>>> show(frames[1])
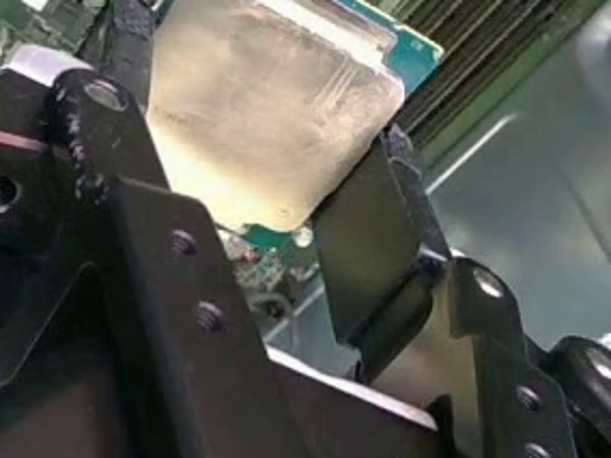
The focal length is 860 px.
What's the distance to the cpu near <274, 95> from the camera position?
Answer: Its depth is about 14.1 centimeters.
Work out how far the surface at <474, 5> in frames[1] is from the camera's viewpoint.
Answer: 27.0 centimeters, roughly.
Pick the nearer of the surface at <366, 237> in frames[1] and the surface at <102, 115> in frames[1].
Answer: The closer one is the surface at <102, 115> in frames[1].
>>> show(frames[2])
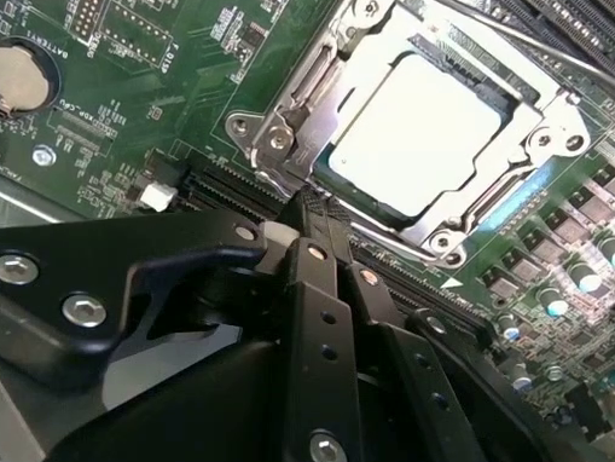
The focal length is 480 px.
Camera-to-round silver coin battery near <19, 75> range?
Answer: Roughly 14.1 centimeters from the viewpoint.
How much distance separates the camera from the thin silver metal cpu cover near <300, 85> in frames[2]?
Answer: 14.5 centimeters, roughly.
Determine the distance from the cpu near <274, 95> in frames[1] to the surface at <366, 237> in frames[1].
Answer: ~2.8 centimeters
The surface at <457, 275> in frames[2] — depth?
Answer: Somewhere near 19.0 centimeters.
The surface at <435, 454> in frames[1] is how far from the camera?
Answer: It's about 9.4 centimeters away.
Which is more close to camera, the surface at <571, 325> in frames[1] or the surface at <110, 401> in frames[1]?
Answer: The surface at <110, 401> in frames[1] is in front.
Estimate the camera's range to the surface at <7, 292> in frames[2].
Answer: The surface at <7, 292> in frames[2] sits about 6.4 centimeters away.
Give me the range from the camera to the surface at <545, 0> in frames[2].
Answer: About 13.7 centimeters from the camera.
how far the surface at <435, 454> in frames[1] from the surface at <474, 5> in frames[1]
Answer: Roughly 20.3 centimeters.
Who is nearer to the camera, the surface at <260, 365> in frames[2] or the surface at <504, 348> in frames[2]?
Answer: The surface at <260, 365> in frames[2], it seems.
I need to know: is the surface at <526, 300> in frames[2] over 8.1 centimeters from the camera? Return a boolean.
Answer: True
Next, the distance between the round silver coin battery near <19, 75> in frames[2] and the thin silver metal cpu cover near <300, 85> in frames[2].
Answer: I'd say 8.5 centimeters.
